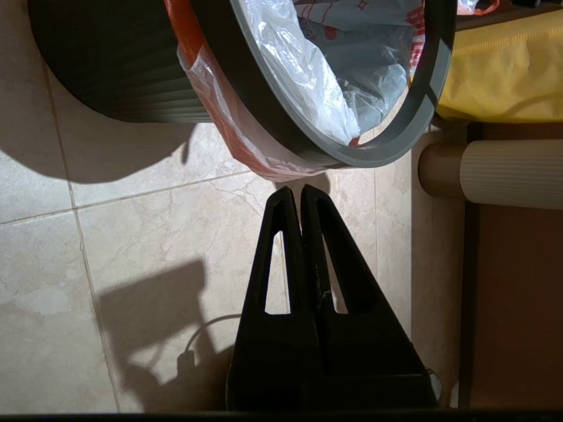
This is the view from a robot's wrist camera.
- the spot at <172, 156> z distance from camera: 46.5 centimetres.
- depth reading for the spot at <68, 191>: 38.1 centimetres.
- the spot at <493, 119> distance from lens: 87.8 centimetres.
